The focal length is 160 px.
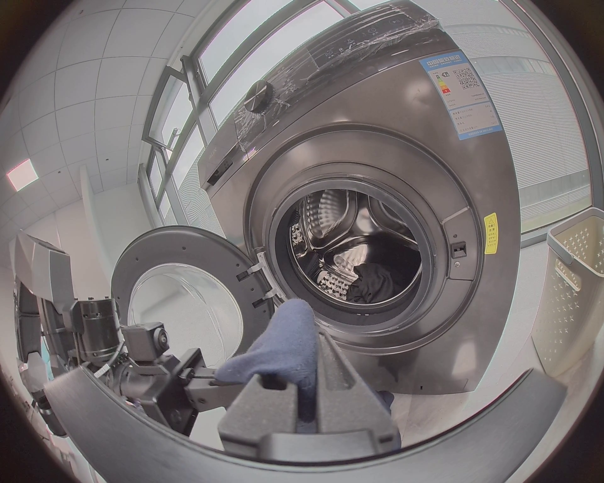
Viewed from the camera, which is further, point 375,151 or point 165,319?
point 165,319

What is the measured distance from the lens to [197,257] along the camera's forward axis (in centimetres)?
32.3

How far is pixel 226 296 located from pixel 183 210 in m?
2.668

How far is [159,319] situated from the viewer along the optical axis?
276mm

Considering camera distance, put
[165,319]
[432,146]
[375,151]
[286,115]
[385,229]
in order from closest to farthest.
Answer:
1. [432,146]
2. [375,151]
3. [286,115]
4. [165,319]
5. [385,229]

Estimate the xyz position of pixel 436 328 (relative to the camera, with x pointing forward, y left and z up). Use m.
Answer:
(0.218, -0.237, -0.157)

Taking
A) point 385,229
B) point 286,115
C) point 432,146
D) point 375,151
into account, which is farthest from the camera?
point 385,229

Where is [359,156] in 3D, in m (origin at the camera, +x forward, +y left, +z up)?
(0.200, -0.076, 0.114)

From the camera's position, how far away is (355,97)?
0.525 ft

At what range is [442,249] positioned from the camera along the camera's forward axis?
0.598ft

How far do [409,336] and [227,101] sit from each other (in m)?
1.917

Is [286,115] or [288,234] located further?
[288,234]

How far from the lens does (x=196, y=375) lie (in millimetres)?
101

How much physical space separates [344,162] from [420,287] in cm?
22.2

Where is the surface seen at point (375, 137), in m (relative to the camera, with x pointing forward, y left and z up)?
(0.176, -0.091, 0.131)

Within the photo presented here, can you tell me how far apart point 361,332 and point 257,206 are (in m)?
0.344

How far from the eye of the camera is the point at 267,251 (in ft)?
1.220

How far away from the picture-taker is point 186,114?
1379 millimetres

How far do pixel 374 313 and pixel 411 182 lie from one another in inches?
11.20

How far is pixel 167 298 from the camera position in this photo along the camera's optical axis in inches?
11.25

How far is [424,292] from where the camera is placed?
0.212 m

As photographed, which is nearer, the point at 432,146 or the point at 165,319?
the point at 432,146

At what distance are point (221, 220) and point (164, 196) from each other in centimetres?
315.7
